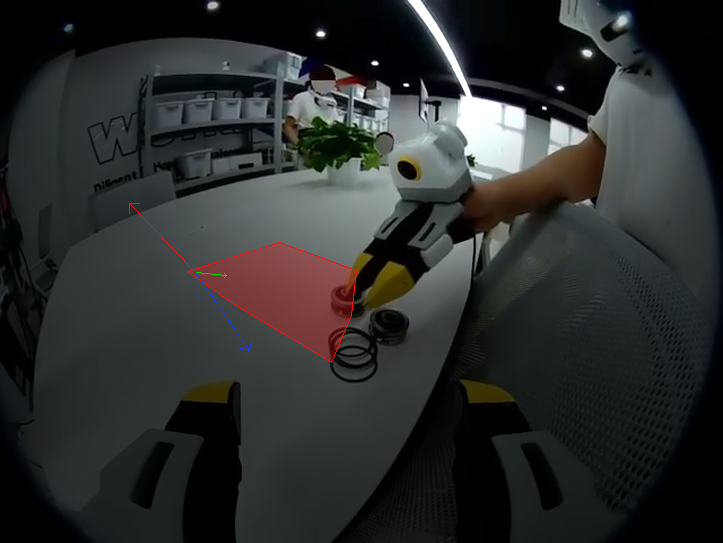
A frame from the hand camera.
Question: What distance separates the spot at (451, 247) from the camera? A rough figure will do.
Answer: The distance between the lens and the spot at (451, 247) is 21 centimetres.

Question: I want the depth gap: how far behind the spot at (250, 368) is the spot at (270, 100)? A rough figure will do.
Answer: Along the optical axis, the spot at (270, 100) lies beyond the spot at (250, 368) by 189 centimetres.

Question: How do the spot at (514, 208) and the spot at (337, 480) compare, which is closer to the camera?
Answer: In the comparison between the spot at (514, 208) and the spot at (337, 480), the closer to the camera is the spot at (337, 480).

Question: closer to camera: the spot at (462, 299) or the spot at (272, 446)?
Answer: In the depth comparison of the spot at (462, 299) and the spot at (272, 446), the closer one is the spot at (272, 446).

